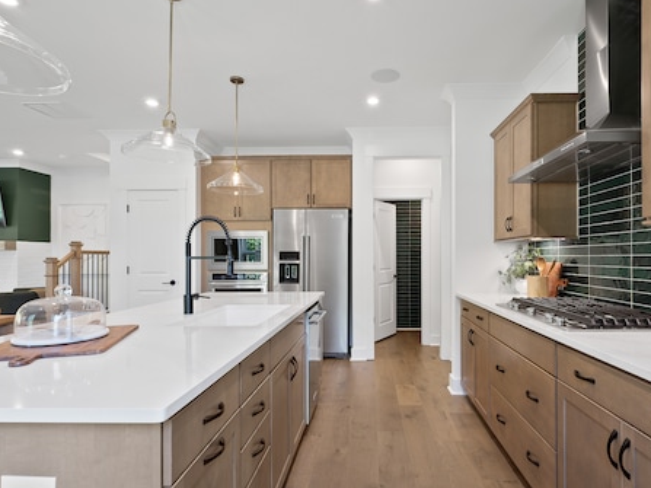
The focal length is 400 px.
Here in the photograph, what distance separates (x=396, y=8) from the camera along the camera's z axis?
2338mm

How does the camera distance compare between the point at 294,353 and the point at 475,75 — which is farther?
the point at 475,75

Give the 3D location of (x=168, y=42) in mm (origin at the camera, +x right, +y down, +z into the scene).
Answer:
(-1077, -1395, 2892)

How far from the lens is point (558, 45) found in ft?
8.74

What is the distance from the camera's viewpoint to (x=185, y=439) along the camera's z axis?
0.90 meters

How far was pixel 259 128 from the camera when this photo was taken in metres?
4.60

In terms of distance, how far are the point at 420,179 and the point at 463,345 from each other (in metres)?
2.85

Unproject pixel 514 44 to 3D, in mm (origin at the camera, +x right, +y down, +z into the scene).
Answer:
(1327, -1387, 2691)

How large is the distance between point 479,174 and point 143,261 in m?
3.98

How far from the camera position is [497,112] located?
135 inches

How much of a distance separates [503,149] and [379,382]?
7.67ft

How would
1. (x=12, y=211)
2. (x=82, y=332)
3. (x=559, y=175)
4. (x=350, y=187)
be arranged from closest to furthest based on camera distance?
1. (x=82, y=332)
2. (x=559, y=175)
3. (x=350, y=187)
4. (x=12, y=211)

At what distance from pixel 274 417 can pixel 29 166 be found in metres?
7.06

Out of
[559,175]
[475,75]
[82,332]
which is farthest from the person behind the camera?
[475,75]

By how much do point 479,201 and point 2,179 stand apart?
7.20m

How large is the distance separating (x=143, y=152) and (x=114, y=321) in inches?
43.9

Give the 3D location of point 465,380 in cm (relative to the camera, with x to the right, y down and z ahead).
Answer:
(116, 113, 314)

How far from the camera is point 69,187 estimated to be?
23.7ft

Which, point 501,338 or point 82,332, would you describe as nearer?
point 82,332

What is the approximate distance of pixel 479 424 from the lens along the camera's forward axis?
2.68 m

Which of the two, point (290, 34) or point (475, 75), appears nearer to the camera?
point (290, 34)

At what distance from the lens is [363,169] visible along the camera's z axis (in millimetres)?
4569

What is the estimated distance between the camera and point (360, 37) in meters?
2.67
